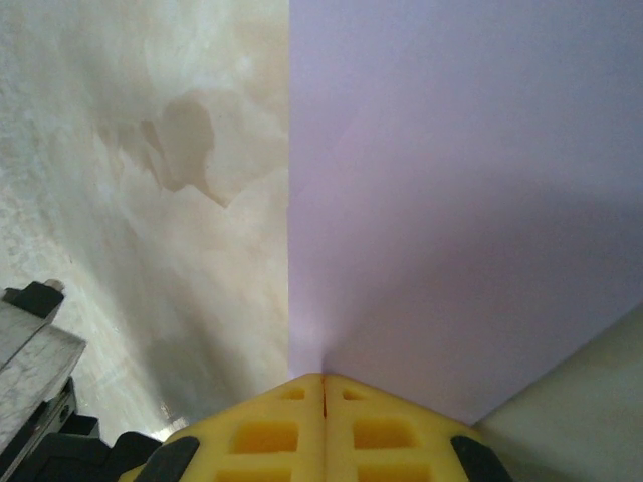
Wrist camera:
Which one's nearer, the surface at column 155, row 115 or the surface at column 73, row 198? Use a full sentence. -> From the camera's viewpoint, the closer of the surface at column 155, row 115 and the surface at column 73, row 198 is the surface at column 155, row 115.
In this picture, how far from the camera is the surface at column 263, row 148 (cm)? Use a full sentence. -> From the lens, the surface at column 263, row 148 is about 8.7 centimetres away.
how far the surface at column 73, row 198 from the surface at column 19, row 151
(in cm) Use a full sentence. -> The surface at column 19, row 151 lies at a distance from the surface at column 73, row 198 of about 8.7 centimetres.
